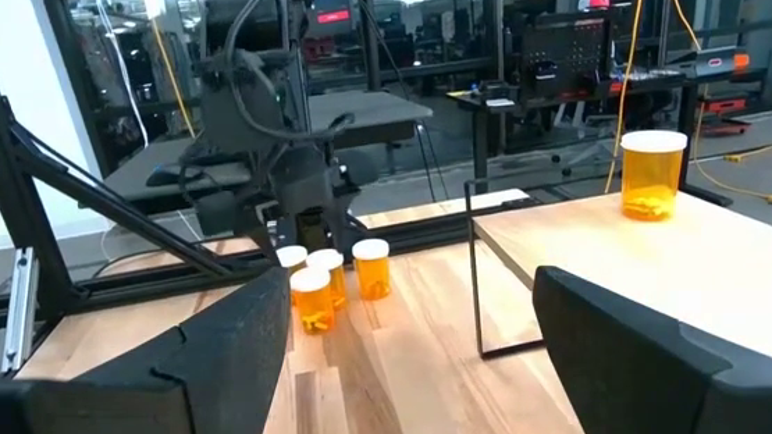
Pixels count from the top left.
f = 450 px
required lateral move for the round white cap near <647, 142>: right
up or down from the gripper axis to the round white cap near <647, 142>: down
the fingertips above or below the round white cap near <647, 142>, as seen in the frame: below
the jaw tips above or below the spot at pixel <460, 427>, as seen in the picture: above
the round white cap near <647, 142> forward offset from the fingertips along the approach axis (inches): 11.3
